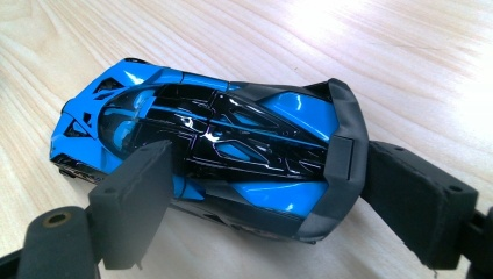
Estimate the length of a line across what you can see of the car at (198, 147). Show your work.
Physical size ≈ 12.0 cm
Edge pixels: (54, 132), (365, 165)
Apparent size = √((365 − 54)² + (165 − 132)²) = 313 px
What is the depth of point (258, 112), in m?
0.09
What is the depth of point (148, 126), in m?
0.09
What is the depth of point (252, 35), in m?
0.18
